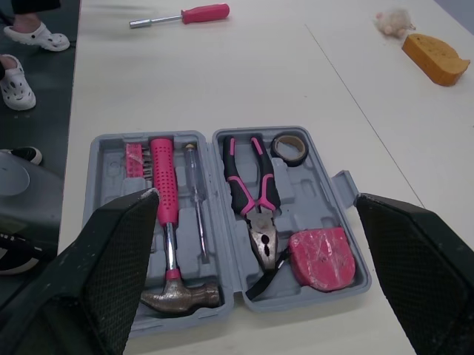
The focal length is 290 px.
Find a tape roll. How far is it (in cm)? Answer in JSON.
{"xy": [284, 140], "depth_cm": 34.7}
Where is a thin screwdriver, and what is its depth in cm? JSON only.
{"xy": [209, 12], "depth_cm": 49.0}
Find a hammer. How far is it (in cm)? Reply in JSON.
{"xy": [176, 299], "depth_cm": 22.8}
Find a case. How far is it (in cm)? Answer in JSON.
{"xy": [315, 200], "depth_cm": 31.3}
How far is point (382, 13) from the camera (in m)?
0.568
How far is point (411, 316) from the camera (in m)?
0.071
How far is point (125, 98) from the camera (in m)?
0.373
